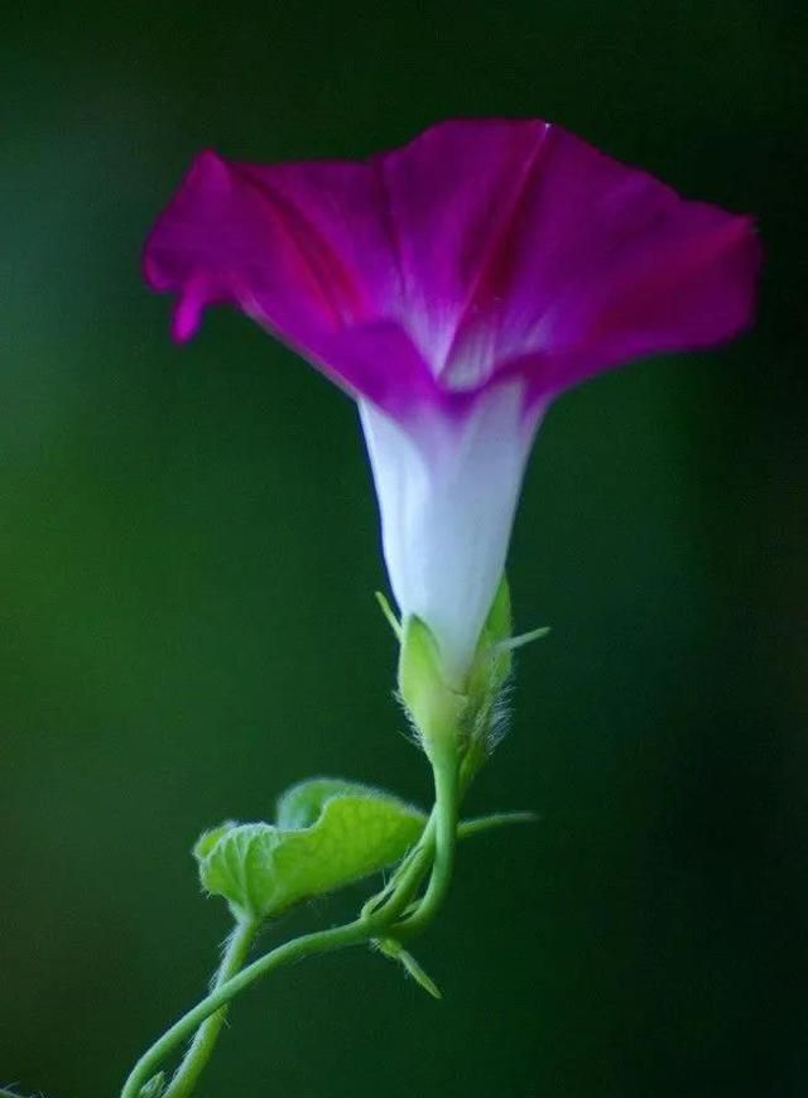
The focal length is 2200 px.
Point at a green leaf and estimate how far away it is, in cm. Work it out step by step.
Position in the image: (306, 846)
Edges: (202, 881), (419, 810)
Size in the image = √((419 - 202)² + (881 - 810)²) = 228 px
Actual size ≈ 2.1 cm
Depth = focal length × actual size / size in the image = 2200 × 2.1 / 228 = 20.3 cm
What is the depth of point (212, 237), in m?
0.20
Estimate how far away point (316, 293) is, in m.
0.21
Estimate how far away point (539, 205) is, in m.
0.21
